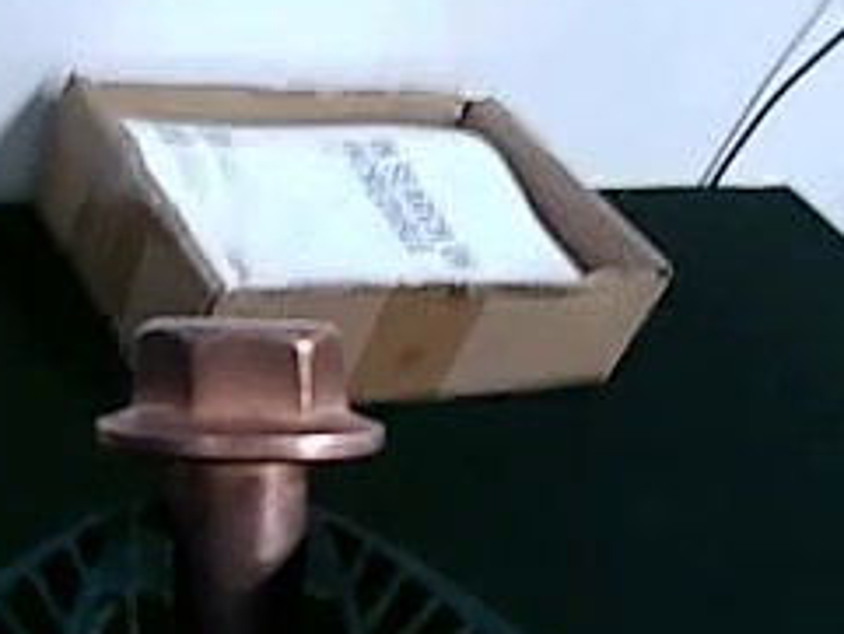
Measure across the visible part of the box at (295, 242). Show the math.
True size ≈ 20.0 cm
Edges: (55, 233), (661, 256)
Size in pixels = √((661 - 55)² + (256 - 233)²) = 606 px
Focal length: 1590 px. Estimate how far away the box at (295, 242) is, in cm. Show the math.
Distance from the camera = focal length · true size / size in pixels = 1590 · 20.0 / 606 = 52.5 cm
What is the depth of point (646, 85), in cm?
65.2
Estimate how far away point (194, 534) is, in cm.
12.1
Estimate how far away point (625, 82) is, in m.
0.643
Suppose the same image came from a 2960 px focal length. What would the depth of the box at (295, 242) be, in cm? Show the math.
Distance from the camera = focal length · true size / size in pixels = 2960 · 20.0 / 606 = 97.7 cm
